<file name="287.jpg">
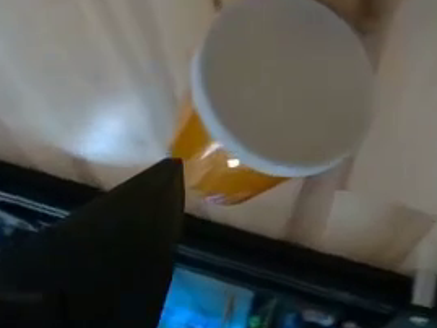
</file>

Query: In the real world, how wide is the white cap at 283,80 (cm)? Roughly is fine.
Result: 4
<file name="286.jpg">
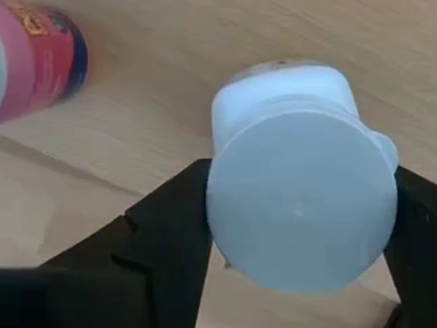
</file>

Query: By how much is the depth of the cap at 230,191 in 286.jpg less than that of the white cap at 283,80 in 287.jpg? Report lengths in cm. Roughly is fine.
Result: 3
